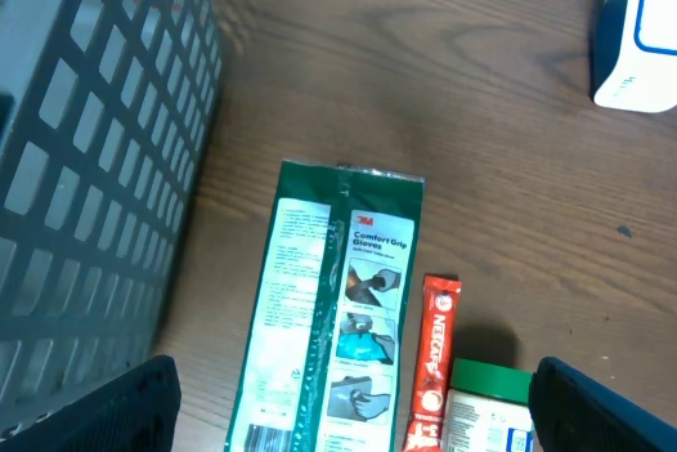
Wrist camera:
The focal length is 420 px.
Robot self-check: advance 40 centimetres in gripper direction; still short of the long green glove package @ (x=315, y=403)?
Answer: No
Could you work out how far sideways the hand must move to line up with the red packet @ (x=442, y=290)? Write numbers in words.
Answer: Right: eight centimetres
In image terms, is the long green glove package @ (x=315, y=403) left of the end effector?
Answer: Yes
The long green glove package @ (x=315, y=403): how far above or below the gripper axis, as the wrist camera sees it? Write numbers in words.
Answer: Down: twenty centimetres
